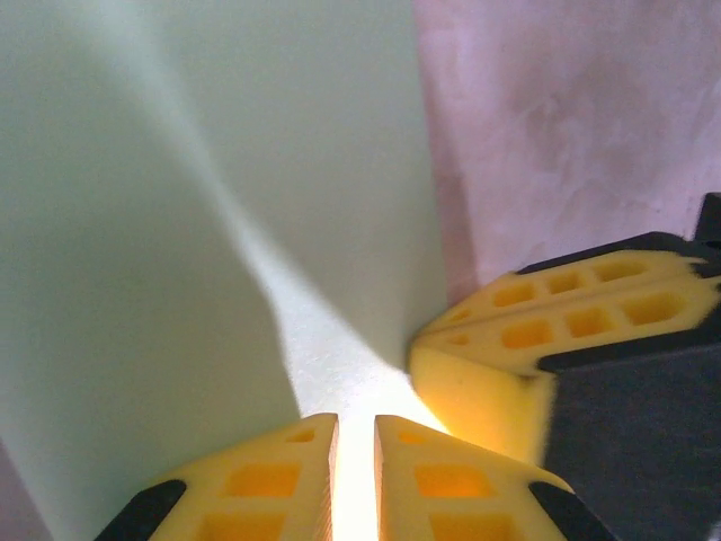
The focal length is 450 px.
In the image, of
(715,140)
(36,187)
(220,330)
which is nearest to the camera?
(36,187)

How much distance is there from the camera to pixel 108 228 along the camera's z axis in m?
0.070

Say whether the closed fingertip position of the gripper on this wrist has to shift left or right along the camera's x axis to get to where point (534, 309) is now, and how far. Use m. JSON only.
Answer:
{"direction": "right", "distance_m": 0.040}

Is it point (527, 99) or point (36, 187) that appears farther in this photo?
point (527, 99)

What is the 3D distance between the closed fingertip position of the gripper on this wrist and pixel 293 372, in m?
0.019

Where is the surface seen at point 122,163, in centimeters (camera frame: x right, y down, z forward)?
(-3.6, -1.7, 7.0)

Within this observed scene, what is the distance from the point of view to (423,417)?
4.77 inches

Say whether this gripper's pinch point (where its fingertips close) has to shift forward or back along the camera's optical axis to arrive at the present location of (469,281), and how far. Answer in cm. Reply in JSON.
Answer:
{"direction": "forward", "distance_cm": 2.8}

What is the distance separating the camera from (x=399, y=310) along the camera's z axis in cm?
10.9

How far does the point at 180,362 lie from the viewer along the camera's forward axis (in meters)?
0.081

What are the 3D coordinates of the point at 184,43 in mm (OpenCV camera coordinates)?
(-27, -37, 71)

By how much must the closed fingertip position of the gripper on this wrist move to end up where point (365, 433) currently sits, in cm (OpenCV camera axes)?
(0.2, 0.5, 1.7)

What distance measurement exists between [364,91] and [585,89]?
85mm

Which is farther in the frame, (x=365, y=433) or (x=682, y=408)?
(x=365, y=433)

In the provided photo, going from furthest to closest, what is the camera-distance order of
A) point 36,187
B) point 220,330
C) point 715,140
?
1. point 715,140
2. point 220,330
3. point 36,187

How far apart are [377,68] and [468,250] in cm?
5.2

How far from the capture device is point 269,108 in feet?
0.267

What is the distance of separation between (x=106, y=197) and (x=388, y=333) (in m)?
0.067

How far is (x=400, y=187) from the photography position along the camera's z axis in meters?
0.102

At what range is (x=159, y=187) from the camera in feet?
0.240

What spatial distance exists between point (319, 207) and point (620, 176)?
125 mm

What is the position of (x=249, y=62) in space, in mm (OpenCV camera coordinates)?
(-18, -37, 78)

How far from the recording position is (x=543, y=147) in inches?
5.11

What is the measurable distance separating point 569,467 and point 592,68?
119 mm

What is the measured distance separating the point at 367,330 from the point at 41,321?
6.4cm

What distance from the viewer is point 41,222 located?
0.065 metres
